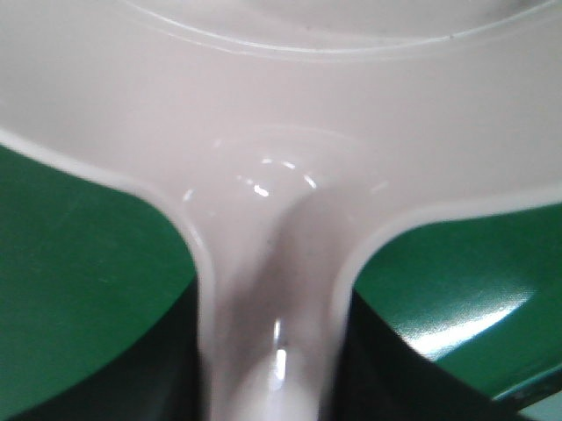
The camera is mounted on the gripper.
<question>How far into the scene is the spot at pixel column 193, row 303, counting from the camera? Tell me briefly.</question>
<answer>Around 95 millimetres.</answer>
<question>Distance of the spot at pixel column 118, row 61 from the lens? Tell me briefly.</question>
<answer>It's 123 millimetres away.</answer>
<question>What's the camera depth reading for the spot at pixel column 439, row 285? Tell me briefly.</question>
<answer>Somewhere near 190 millimetres.</answer>
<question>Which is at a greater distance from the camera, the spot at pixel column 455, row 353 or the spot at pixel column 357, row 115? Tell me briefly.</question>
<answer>It would be the spot at pixel column 455, row 353.</answer>
